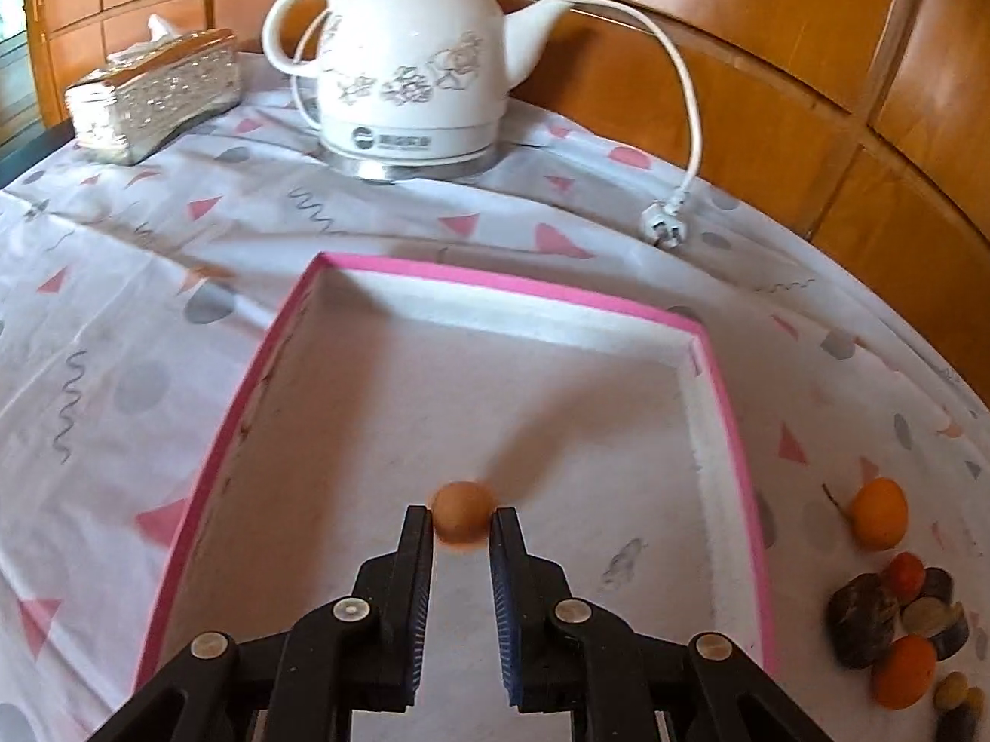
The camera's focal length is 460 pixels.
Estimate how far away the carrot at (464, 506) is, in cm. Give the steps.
Physical span ≈ 2.0 cm
Endpoints: (459, 481), (472, 548)
Span in the image = √((472 - 459)² + (548 - 481)²) = 68 px
Depth = focal length × physical span / span in the image = 460 × 2.0 / 68 = 13.5 cm
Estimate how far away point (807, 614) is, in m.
0.149
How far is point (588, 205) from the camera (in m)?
0.317
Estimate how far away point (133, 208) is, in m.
0.269
